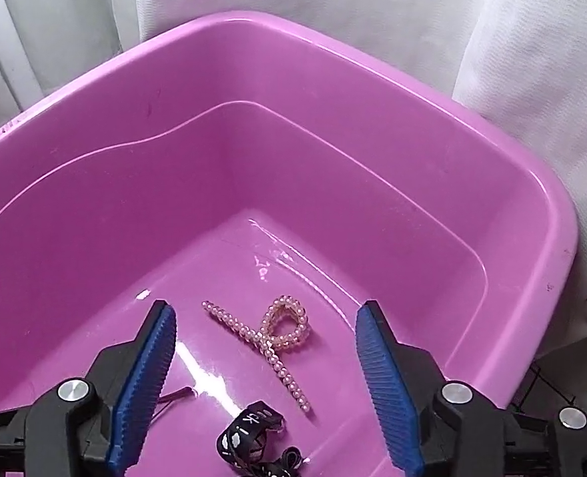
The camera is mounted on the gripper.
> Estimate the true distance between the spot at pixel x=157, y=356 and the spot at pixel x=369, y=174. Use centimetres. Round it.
18 centimetres
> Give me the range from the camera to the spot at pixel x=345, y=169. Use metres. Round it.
0.26 metres
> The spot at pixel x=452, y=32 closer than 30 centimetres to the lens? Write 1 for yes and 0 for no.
1
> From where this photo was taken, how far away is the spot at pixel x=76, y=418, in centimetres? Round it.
7 centimetres
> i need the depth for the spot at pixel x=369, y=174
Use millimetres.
247 millimetres
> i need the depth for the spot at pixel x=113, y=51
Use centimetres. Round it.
42 centimetres
